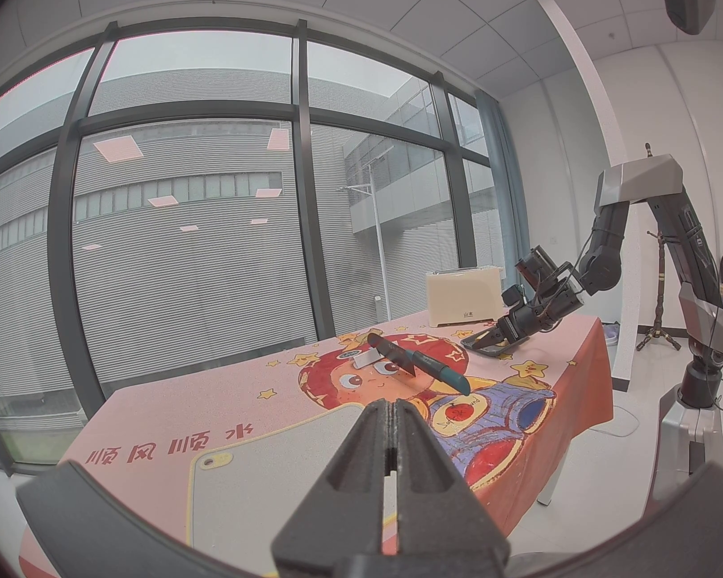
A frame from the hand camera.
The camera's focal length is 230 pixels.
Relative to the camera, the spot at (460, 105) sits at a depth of 204 centimetres.
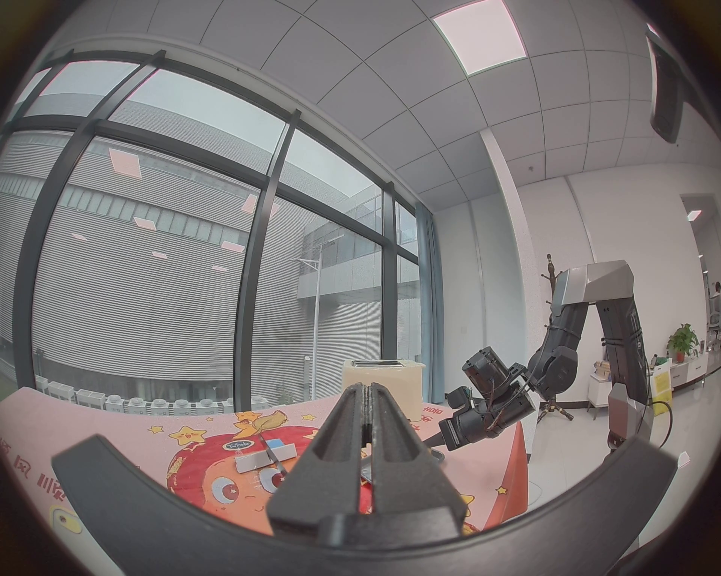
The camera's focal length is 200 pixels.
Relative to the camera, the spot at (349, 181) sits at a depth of 195 centimetres.
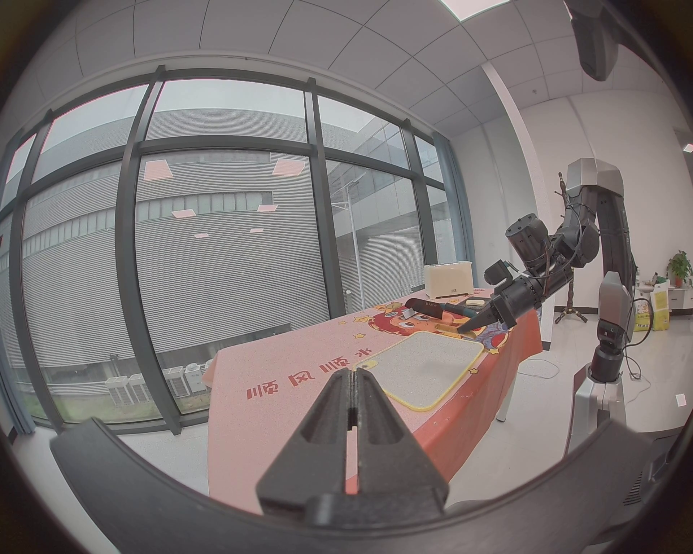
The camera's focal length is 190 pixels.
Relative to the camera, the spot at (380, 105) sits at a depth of 182 centimetres.
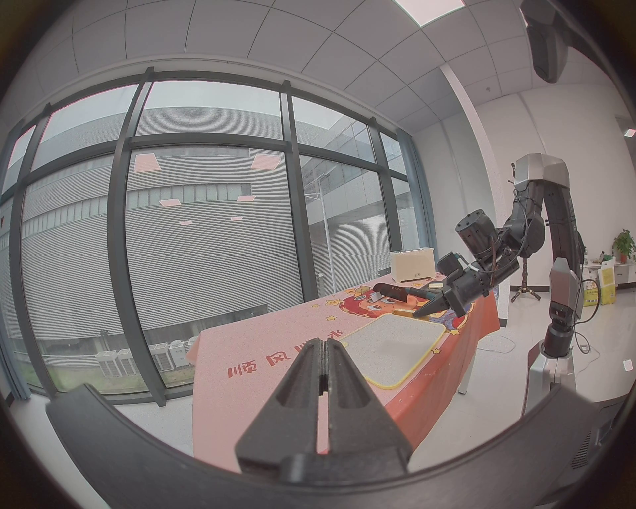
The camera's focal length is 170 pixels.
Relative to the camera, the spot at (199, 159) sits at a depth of 111 centimetres.
